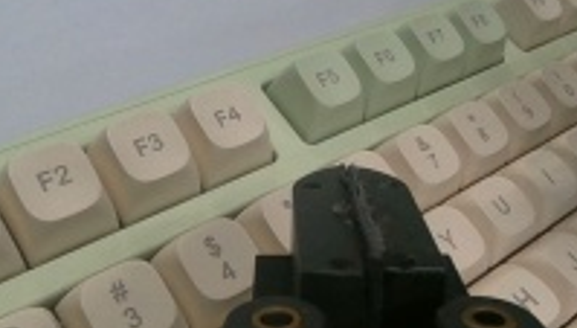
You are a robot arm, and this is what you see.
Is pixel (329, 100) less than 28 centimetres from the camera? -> Yes.
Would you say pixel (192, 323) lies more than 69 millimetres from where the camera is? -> Yes.
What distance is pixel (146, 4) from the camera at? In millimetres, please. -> 212 millimetres.
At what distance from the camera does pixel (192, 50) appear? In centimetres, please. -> 20 centimetres.
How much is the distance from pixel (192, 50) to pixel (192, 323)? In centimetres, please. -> 11 centimetres.
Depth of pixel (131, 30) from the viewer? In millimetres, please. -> 202 millimetres.
